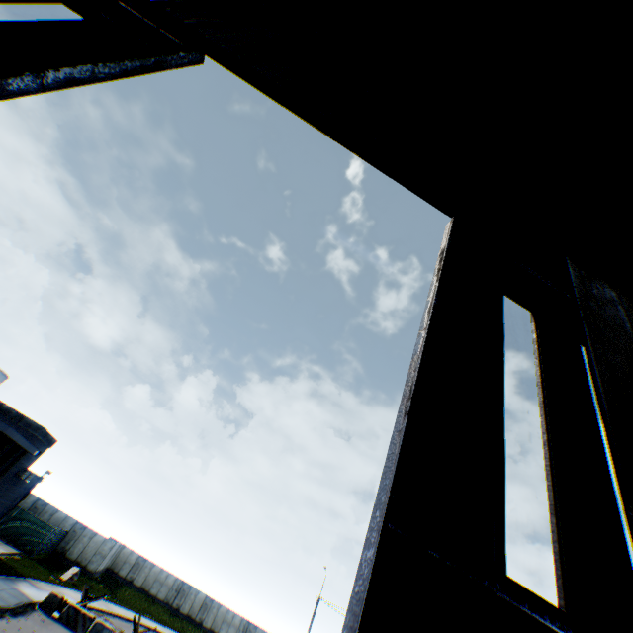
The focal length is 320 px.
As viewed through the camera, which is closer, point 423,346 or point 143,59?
point 423,346

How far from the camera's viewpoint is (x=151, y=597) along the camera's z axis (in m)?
41.6

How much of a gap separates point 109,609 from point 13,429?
19.8 meters

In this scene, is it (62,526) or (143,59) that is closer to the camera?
(143,59)

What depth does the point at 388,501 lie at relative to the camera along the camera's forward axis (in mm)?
2555

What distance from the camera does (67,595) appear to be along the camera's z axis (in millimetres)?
23188

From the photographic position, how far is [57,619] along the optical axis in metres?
18.6

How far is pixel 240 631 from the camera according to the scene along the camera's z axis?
44.1 m

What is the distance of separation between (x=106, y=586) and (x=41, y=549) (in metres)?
7.98

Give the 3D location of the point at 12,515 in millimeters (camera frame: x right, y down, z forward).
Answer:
(-27912, 18290, 29047)

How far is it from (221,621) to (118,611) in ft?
79.4

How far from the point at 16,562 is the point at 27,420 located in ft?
38.3

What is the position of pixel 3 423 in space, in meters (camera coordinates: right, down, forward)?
(-17.11, 5.86, 17.30)

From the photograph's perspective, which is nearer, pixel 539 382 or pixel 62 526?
pixel 539 382

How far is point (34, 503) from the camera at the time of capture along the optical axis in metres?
34.6

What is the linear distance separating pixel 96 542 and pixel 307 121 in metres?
47.0

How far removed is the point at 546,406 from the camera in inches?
161

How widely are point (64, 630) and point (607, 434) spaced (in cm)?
2778

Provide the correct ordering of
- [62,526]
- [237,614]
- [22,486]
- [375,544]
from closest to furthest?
[375,544]
[22,486]
[62,526]
[237,614]

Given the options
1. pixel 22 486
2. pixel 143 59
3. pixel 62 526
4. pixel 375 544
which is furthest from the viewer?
pixel 62 526

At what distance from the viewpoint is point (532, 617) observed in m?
2.55

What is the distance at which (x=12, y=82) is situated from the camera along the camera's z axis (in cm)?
361

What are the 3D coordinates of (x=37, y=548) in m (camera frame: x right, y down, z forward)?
(-25.17, 20.90, 28.52)
